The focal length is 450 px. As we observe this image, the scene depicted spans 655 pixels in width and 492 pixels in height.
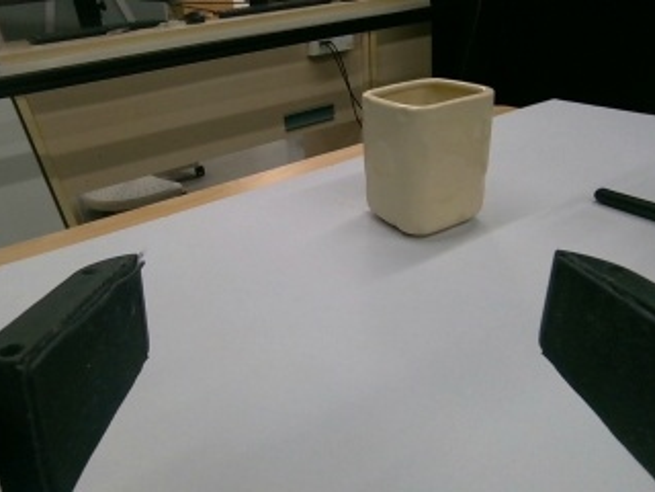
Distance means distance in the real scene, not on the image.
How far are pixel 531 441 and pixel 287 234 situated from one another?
24.9cm

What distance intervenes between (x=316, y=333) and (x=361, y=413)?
0.067m

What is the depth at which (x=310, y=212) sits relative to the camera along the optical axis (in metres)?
0.431

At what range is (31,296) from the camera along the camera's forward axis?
0.338 meters

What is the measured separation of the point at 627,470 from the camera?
0.637ft

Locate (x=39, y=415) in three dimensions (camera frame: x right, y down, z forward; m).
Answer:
(-0.039, 0.023, 0.058)

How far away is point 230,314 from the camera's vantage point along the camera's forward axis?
302 millimetres

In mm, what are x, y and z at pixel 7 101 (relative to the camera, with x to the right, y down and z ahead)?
(-840, -379, 1101)

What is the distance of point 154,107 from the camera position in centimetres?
134.5

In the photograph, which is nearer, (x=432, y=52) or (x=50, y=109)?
(x=50, y=109)

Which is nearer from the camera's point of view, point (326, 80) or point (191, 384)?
point (191, 384)

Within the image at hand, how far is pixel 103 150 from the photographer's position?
132.3 cm

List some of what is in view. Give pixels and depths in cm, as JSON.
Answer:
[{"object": "cup", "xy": [426, 154], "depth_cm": 32.9}]

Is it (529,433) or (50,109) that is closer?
(529,433)

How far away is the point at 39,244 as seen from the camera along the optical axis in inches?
18.47

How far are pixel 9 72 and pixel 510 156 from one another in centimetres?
122.1

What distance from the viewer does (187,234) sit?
41.0 cm

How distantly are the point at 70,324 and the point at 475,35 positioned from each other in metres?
1.554
